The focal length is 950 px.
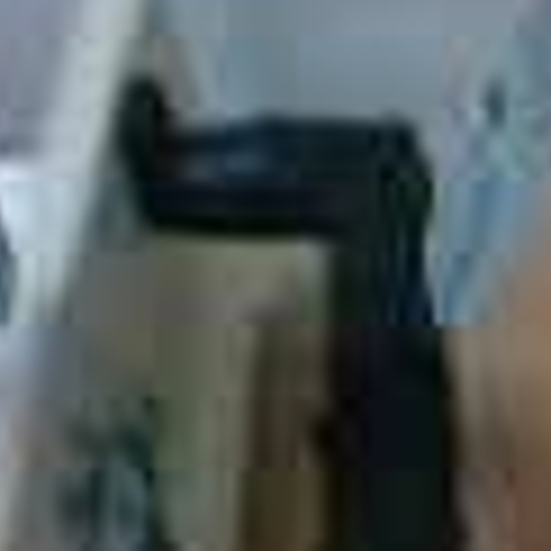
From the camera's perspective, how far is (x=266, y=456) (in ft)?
1.21

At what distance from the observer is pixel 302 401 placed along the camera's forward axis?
379mm

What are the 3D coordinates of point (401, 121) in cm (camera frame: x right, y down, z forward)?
(3.2, -3.9, 24.1)

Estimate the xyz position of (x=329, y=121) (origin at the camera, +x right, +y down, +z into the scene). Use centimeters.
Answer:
(1.4, -3.9, 24.3)

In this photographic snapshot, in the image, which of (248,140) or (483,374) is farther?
(483,374)

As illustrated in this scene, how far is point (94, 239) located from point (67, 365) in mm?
32

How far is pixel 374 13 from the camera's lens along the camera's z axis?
395 mm

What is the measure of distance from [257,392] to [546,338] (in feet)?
0.39

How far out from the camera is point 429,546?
0.585 feet

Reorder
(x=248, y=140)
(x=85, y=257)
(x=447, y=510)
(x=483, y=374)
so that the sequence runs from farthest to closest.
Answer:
(x=483, y=374), (x=248, y=140), (x=85, y=257), (x=447, y=510)

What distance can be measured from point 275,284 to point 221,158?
17.5cm

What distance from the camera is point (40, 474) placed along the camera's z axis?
18.6 centimetres

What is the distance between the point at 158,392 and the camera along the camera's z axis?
25.9 centimetres

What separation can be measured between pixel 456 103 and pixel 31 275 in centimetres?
26.8

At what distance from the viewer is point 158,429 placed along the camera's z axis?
0.26m

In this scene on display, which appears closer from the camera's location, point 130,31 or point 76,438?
point 76,438

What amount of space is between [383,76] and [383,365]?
243 millimetres

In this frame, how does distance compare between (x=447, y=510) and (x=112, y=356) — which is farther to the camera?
(x=112, y=356)

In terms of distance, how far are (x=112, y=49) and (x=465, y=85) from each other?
0.21 meters

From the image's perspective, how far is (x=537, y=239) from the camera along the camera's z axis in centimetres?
41.3

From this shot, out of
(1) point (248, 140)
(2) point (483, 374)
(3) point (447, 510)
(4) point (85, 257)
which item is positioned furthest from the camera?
(2) point (483, 374)

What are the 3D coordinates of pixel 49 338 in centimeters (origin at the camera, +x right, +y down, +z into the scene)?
(-4.6, 1.3, 19.3)

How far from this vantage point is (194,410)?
293 millimetres
